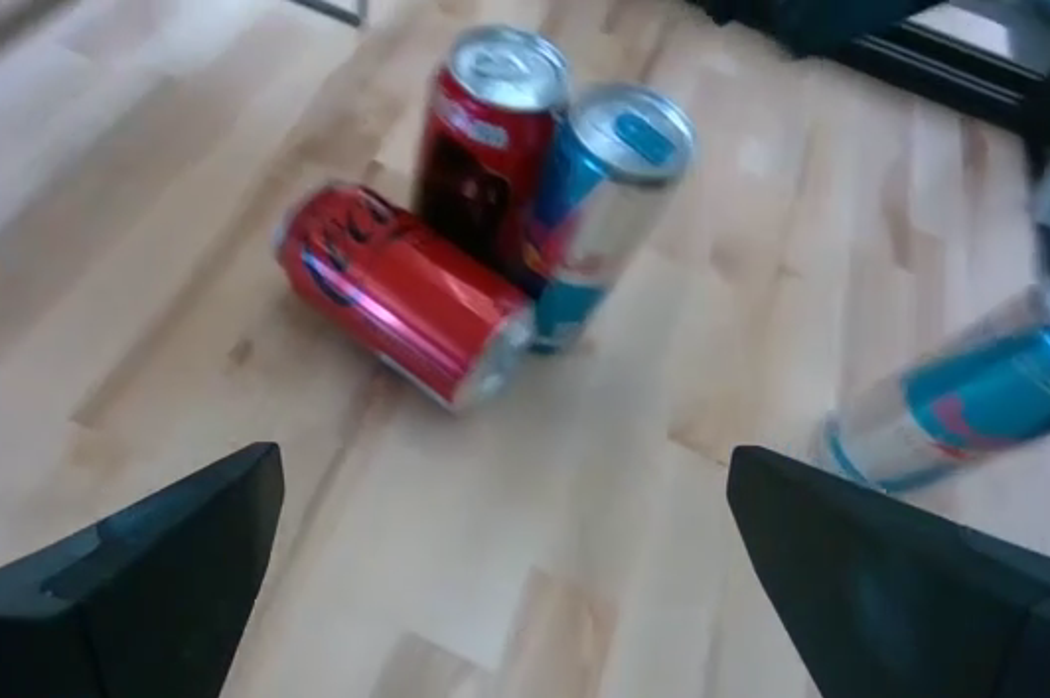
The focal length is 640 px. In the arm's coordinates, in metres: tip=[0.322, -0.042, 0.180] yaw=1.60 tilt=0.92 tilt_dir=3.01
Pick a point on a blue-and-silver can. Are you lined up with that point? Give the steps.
Blue-and-silver can: at (602, 198)
Going straight down, the gripper lands at: (385, 639)
Gap right in the picture ≈ 0.063 m
Gap up in the picture ≈ 0.143 m
Picture right, in the arm's axes = (cos(yaw), sin(yaw)) = (cos(1.60), sin(1.60)) = (-0.029, 1.000)
Picture up, in the arm's axes = (-sin(yaw), cos(yaw)) = (-1.000, -0.029)
Move = gap right * picture right + gap up * picture up = 0.063 * (-0.029, 1.000) + 0.143 * (-1.000, -0.029) = (-0.145, 0.059) m
Goal = tip + move = (0.322, -0.042) + (-0.145, 0.059) = (0.177, 0.017) m
Length of the move = sqrt((-0.145)^2 + 0.059^2) = 0.157 m
Lined up (within 0.02 m)? 0.157 >= 0.02, so no
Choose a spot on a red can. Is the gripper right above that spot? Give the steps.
Red can: at (484, 137)
Going straight down, the gripper lands at: (385, 639)
Gap right in the picture ≈ 0.018 m
Gap up in the picture ≈ 0.177 m
Picture right, in the arm's axes = (cos(yaw), sin(yaw)) = (cos(1.60), sin(1.60)) = (-0.029, 1.000)
Picture up, in the arm's axes = (-sin(yaw), cos(yaw)) = (-1.000, -0.029)
Move = gap right * picture right + gap up * picture up = 0.018 * (-0.029, 1.000) + 0.177 * (-1.000, -0.029) = (-0.178, 0.013) m
Goal = tip + move = (0.322, -0.042) + (-0.178, 0.013) = (0.144, -0.029) m
Length of the move = sqrt((-0.178)^2 + 0.013^2) = 0.178 m
Lined up (within 0.02 m)? 0.178 >= 0.02, so no
